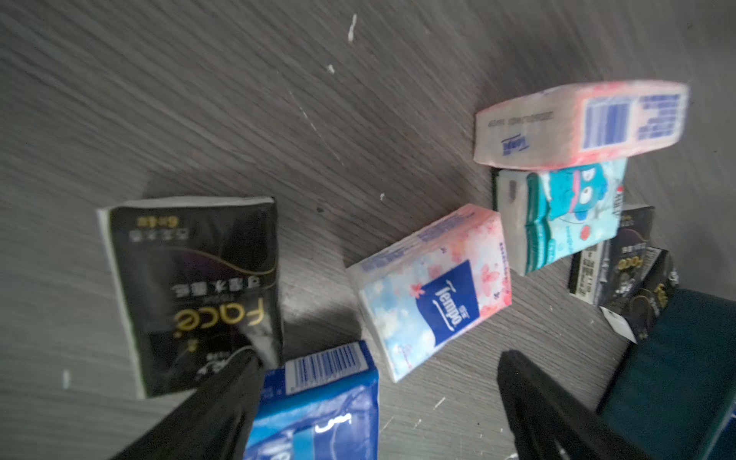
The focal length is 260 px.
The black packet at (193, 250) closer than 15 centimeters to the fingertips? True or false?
true
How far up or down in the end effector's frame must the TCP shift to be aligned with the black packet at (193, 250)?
4.4 centimeters up
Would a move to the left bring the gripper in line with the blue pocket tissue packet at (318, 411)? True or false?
true
